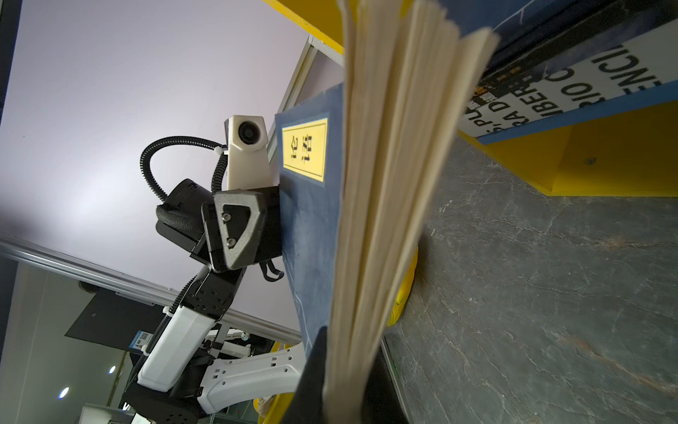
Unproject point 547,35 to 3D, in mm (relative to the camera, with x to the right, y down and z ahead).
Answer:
(121, -93, 140)

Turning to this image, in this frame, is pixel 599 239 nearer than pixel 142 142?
Yes

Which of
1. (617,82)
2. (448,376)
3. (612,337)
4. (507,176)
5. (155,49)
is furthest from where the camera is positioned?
(155,49)

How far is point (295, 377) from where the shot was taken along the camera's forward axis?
39.8 cm

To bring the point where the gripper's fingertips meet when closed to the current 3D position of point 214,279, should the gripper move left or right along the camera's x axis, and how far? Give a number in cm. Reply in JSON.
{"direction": "left", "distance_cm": 16.0}

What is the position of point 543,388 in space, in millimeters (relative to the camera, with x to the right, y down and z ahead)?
(203, 175, 240)

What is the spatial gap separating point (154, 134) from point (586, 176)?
0.81m

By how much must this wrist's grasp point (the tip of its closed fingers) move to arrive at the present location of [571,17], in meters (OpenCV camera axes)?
(0.124, -0.144, 0.032)

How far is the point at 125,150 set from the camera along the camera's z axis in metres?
0.58

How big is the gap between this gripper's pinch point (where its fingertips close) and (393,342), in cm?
44.7

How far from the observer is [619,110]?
16.4 cm

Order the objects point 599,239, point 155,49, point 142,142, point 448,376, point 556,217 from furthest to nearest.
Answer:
point 142,142 > point 155,49 > point 448,376 > point 556,217 > point 599,239

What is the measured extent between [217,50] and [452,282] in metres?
0.67

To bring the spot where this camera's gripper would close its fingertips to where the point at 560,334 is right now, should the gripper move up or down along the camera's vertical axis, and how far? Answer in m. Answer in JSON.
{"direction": "down", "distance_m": 0.076}

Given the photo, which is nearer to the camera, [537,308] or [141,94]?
[537,308]

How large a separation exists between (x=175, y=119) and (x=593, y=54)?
708 millimetres

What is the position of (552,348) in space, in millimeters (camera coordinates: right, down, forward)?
(218, 141, 246)

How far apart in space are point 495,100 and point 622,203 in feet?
0.59

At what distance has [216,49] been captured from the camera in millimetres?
544

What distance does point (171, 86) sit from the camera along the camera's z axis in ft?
1.81

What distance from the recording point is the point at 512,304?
11.76 inches

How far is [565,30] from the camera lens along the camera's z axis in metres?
0.13

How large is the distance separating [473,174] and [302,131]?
418 millimetres

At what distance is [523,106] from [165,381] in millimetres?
556

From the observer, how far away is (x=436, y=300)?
1.367 feet

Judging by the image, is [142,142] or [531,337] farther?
[142,142]

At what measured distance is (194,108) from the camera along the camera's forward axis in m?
0.57
